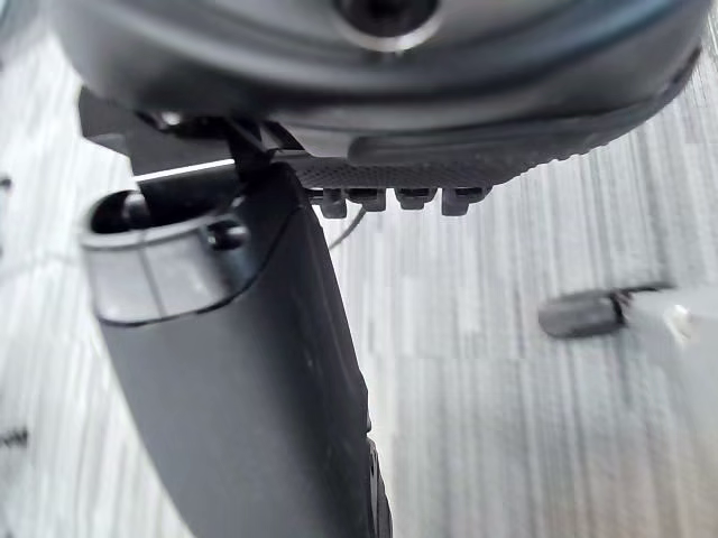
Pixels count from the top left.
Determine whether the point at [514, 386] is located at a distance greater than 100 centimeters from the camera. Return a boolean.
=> False
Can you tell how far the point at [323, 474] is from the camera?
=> 5.4 centimeters.
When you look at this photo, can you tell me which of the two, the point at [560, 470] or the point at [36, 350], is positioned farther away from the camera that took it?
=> The point at [36, 350].
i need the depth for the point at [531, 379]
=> 55.1 centimeters.
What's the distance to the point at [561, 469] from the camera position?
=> 52.0 centimeters.
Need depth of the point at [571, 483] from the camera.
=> 51.2 centimeters.
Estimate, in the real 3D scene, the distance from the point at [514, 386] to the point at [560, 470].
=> 13.2 centimeters.
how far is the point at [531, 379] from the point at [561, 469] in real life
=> 13.4 centimeters.
